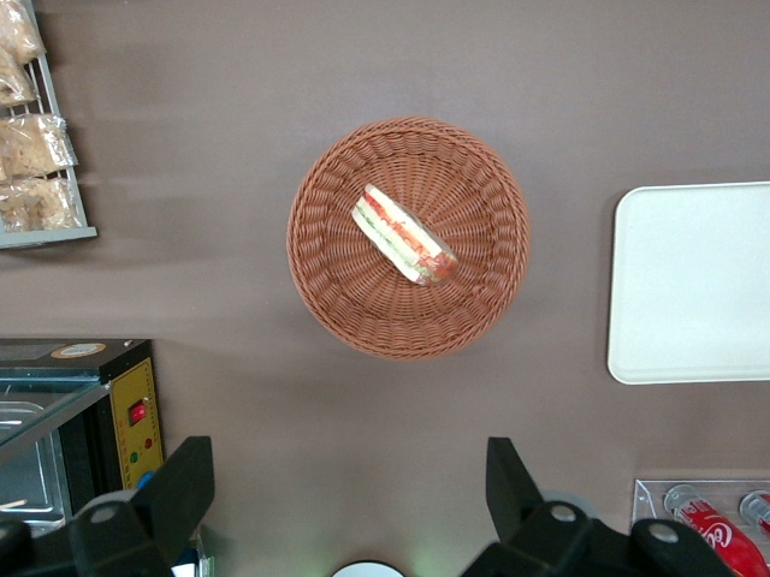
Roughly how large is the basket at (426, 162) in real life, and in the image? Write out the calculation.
Actual size ~ 29.1 cm
Edges: (408, 118), (408, 358)
Size in the image = 358 - 118 = 240 px
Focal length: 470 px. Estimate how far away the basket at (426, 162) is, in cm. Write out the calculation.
Depth = focal length * actual size / size in the image = 470 * 29.1 / 240 = 57.0 cm
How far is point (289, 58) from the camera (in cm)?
58.0
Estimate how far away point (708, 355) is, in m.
0.63
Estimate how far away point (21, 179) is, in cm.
58.5
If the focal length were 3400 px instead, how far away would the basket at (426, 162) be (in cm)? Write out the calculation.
Depth = focal length * actual size / size in the image = 3400 * 29.1 / 240 = 412.2 cm
